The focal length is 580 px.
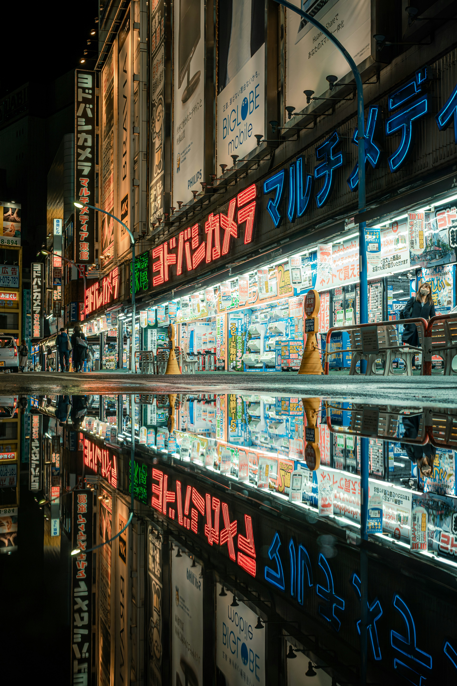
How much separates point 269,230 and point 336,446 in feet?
48.3

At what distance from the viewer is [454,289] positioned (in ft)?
41.7

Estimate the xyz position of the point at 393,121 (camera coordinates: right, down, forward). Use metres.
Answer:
(3.28, -4.40, 11.50)

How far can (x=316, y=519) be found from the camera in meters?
1.62

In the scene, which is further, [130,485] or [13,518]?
[130,485]

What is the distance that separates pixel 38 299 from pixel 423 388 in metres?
77.8

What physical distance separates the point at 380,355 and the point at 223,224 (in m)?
9.31

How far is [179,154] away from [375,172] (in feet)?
47.7

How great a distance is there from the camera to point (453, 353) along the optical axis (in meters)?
10.6

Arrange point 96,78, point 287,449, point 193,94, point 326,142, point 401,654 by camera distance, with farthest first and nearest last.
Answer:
point 96,78 > point 193,94 > point 326,142 > point 287,449 > point 401,654

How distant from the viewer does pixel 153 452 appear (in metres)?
2.97

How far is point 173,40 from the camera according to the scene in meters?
26.4

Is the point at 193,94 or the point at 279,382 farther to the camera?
the point at 193,94

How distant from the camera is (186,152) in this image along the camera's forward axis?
24.0 meters

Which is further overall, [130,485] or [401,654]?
[130,485]

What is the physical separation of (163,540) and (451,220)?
38.5 feet

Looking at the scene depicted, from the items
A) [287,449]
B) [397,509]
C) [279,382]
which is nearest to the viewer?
[397,509]

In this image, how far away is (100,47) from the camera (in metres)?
41.1

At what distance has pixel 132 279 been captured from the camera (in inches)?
1061

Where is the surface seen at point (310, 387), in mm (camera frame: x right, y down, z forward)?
(1283, 692, 9062)

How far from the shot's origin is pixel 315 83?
47.5 feet

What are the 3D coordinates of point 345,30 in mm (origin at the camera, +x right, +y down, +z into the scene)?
(2641, -7065, 13109)

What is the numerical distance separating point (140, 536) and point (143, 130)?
32.5 metres
